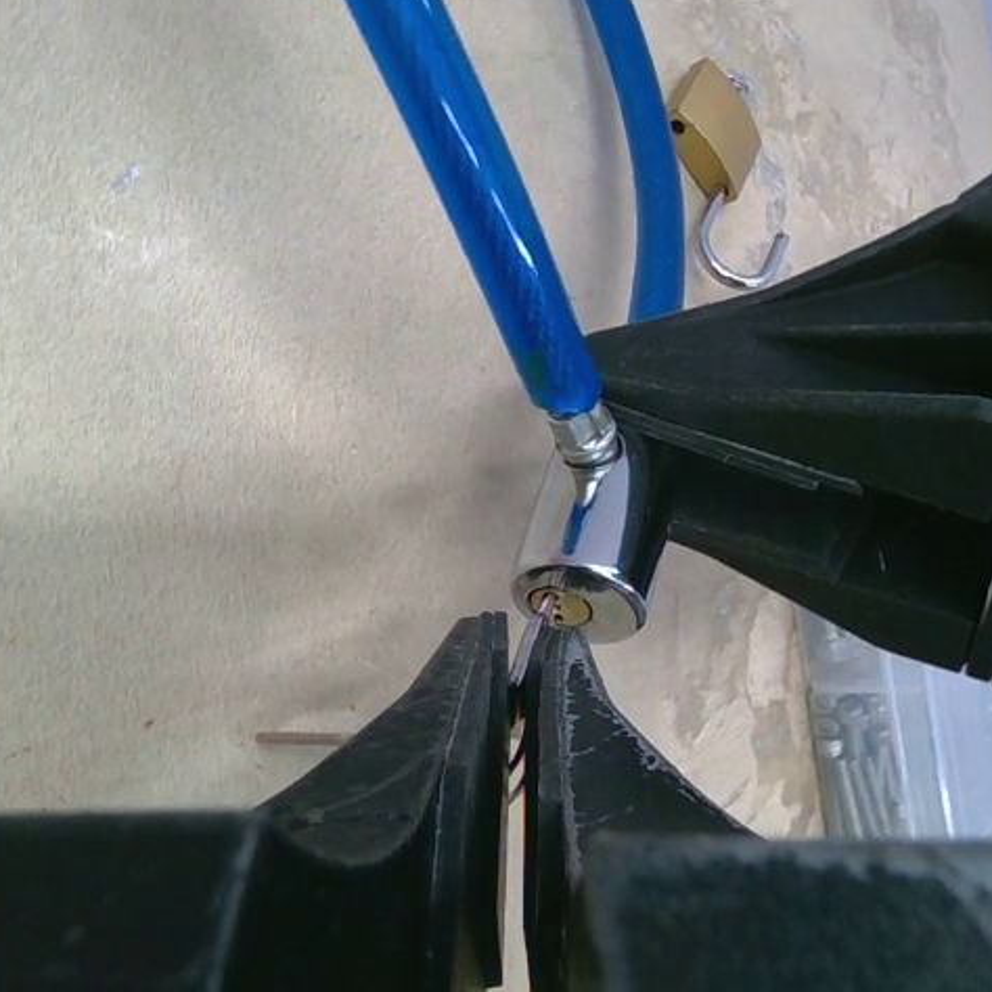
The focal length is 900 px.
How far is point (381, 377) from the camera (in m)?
0.196
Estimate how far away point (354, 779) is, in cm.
8.2
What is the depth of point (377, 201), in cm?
20.1
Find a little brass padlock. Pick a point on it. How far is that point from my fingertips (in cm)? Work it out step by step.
Where the fingertips would meet: pixel (524, 645), depth ≈ 14.8 cm
Little brass padlock: pixel (716, 132), depth ≈ 29.1 cm
Ahead = object depth - fingertip depth = 29.1 - 14.8 = 14.3 cm
Right of the fingertips ≈ 5.5 cm
Down from the fingertips ≈ -14.3 cm
Straight-line distance = √(ahead² + right² + down²) = √(14.3² + 5.5² + (-14.3)²) = 21.0 cm
